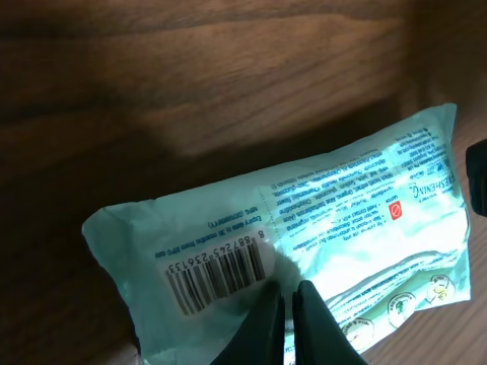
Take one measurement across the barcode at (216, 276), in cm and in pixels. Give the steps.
Physical span: about 2.2 cm
Opposite edges: (175, 294), (260, 258)
Apparent span = sqrt((260 - 175)^2 + (294 - 258)^2) = 92 px
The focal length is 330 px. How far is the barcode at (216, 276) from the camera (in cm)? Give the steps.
Depth = focal length * physical span / apparent span = 330 * 2.2 / 92 = 7.9 cm
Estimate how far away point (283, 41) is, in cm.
11.2
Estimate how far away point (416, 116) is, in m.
0.115
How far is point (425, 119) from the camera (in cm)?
11.3
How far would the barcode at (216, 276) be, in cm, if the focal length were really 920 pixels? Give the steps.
Depth = focal length * physical span / apparent span = 920 * 2.2 / 92 = 22.0 cm
